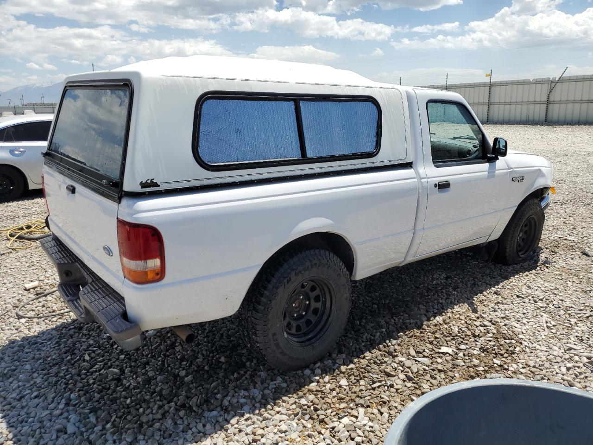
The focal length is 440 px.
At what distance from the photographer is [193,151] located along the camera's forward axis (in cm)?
258

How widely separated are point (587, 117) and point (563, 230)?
23161 millimetres

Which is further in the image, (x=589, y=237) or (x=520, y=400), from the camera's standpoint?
(x=589, y=237)

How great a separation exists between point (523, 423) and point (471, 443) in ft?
0.77

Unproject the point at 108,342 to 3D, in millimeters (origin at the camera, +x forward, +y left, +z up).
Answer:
(3625, 1555, -989)

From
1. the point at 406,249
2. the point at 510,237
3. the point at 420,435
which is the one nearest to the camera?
the point at 420,435

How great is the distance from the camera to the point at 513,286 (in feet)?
15.2

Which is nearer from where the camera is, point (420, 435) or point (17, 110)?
point (420, 435)

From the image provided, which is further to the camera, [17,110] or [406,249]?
[17,110]

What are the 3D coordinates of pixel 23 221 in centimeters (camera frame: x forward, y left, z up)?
(720, 448, 2)

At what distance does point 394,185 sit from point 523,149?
566 inches

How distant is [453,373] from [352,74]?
2.58 meters

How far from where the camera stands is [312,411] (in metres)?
2.90

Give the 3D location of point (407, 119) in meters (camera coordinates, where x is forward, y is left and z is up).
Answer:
(3.66, -0.93, 0.86)

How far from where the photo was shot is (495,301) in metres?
4.32

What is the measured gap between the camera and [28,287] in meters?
4.65

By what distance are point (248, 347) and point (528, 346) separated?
7.53 feet

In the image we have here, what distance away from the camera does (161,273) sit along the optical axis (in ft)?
8.09

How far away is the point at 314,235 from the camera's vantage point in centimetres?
323

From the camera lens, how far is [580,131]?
2166 centimetres

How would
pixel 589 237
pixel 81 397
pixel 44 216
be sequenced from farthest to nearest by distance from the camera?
pixel 44 216 → pixel 589 237 → pixel 81 397

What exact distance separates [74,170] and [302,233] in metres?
1.66

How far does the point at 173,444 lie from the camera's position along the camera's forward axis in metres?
2.62
